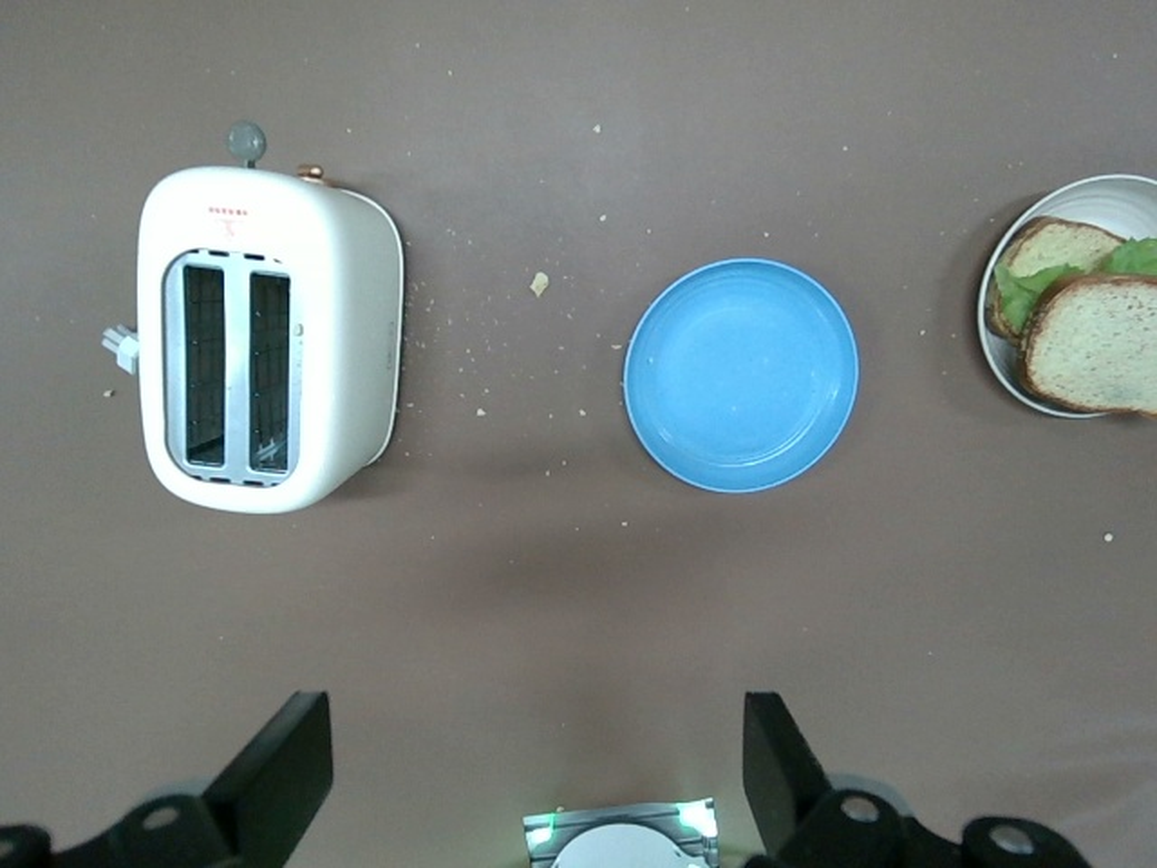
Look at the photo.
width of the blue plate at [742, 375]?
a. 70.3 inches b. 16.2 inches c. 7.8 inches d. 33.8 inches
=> c.
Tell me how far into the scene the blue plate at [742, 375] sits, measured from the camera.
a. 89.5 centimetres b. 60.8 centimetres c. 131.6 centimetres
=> b.
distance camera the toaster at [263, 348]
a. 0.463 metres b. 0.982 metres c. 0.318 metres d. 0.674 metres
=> a.
